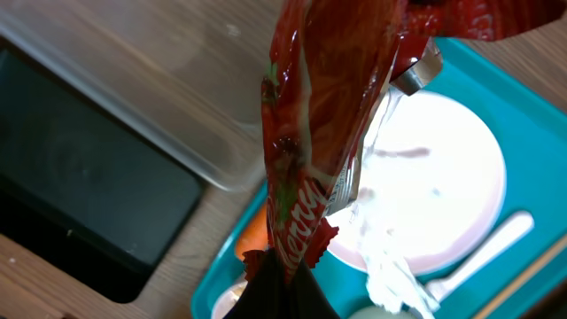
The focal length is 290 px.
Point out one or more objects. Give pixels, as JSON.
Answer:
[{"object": "red snack wrapper", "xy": [328, 133]}, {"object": "clear tub", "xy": [159, 89]}]

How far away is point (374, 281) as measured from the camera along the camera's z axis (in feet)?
0.951

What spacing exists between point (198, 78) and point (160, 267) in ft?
0.759

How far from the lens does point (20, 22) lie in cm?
28.7

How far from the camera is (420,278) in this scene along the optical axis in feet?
1.035

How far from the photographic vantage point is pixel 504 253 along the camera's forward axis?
301 millimetres

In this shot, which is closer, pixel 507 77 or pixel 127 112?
pixel 507 77

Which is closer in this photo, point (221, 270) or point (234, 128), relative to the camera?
point (234, 128)

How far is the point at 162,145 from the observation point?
308 millimetres

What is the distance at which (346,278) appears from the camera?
327 mm

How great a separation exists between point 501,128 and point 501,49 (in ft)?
0.236

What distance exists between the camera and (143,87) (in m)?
0.294

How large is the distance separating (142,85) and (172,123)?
0.158 ft

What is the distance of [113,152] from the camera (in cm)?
31.4

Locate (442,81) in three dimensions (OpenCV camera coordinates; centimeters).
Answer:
(14.5, -7.2, 26.3)

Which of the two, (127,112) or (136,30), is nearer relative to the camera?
(136,30)

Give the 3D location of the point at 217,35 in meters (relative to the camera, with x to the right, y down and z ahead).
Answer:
(-0.064, -0.119, 0.274)

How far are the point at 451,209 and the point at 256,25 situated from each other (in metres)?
0.258
